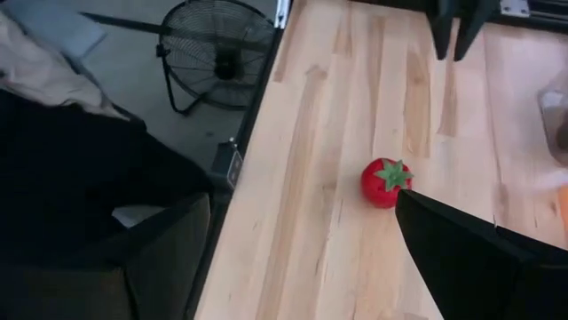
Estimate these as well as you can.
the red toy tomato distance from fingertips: 27 centimetres.
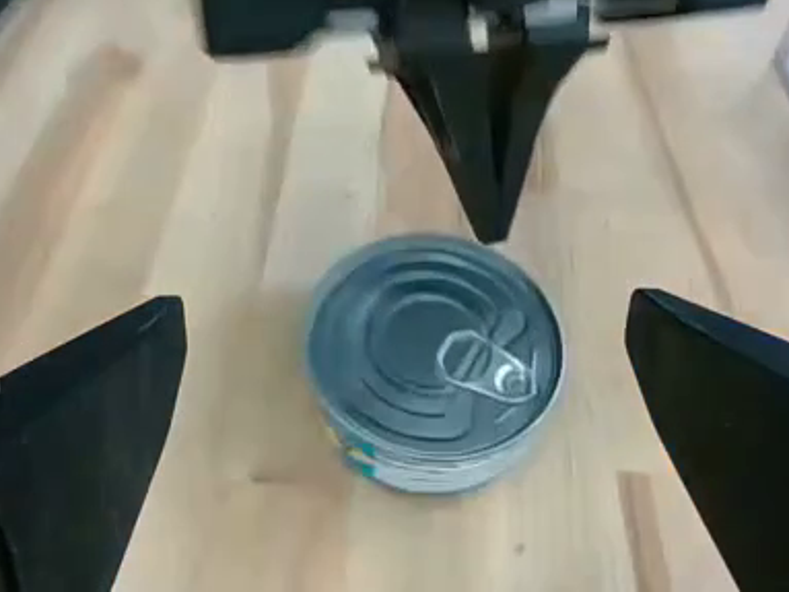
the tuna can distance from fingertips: 11 centimetres.
